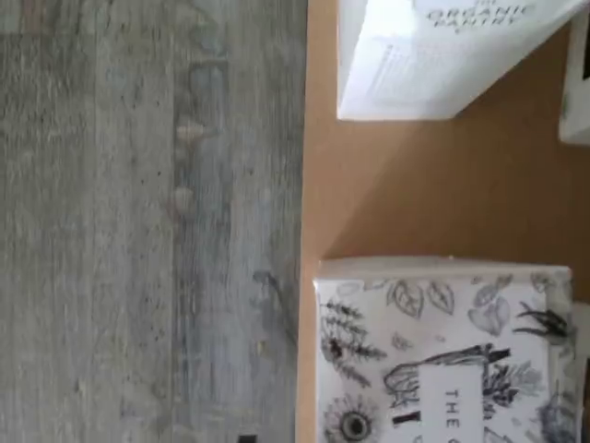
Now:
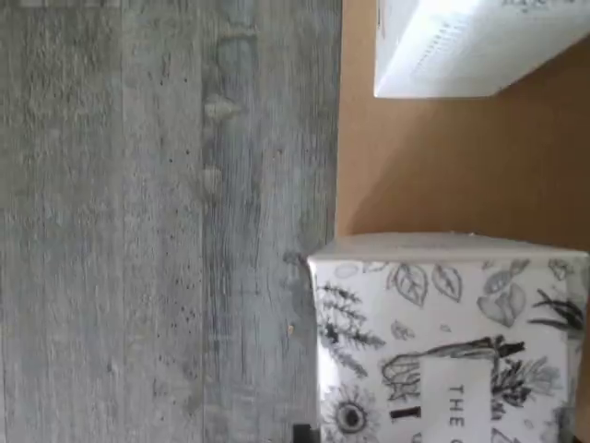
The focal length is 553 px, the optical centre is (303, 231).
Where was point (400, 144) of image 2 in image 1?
[362, 164]
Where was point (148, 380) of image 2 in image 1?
[116, 400]
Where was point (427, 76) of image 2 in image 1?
[383, 98]
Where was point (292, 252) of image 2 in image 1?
[262, 271]
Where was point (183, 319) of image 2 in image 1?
[152, 339]
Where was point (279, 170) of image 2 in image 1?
[249, 190]
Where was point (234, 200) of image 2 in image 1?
[205, 220]
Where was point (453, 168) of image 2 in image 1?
[412, 187]
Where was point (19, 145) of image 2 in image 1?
out of view
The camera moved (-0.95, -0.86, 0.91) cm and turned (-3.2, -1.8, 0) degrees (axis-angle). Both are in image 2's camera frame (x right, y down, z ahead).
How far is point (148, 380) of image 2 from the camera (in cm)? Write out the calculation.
Same point in image 1: (116, 400)
Lens distortion: small
With the camera's turn undone = (116, 400) rotated by (3.2, 1.8, 0) degrees = (138, 365)
Disparity in y = 365 - 380 = -15 px
Pixels from centre = 365 - 231 = 134 px
Depth = (focal length * move down - pixels from centre * move ahead) / disparity = (553 * (-0.86) - 134 * 0.91) / (-15) = (-475.58 - 121.94) / (-15) = -597.52 / (-15) = 39.8 cm
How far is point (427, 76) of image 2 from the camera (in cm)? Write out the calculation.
Same point in image 1: (383, 98)
Lens distortion: small
With the camera's turn undone = (383, 98) rotated by (3.2, 1.8, 0) degrees = (402, 64)
Disparity in x = 402 - 427 = -25 px
Pixels from centre = 402 - 303 = 99 px
Depth = (focal length * move right - pixels from centre * move ahead) / disparity = (553 * (-0.95) - 99 * 0.91) / (-25) = (-525.35 - 90.09) / (-25) = -615.44 / (-25) = 24.6 cm
